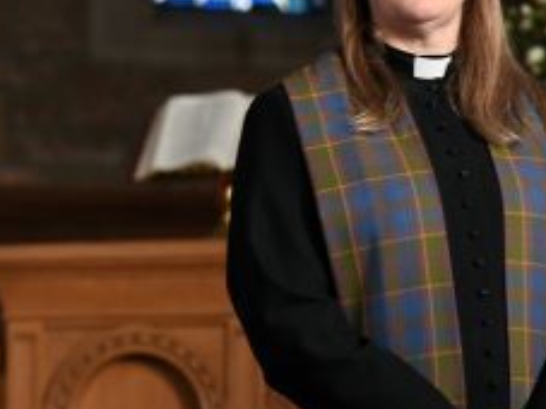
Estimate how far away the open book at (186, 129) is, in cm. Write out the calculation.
Edge pixels: (134, 179), (253, 96)
Actual size ≈ 31.5 cm
Size in the image = √((253 − 134)² + (179 − 96)²) = 145 px
Focal length ≈ 4470 px
Depth = focal length × actual size ÷ size in the image = 4470 × 31.5 ÷ 145 = 971.1 cm
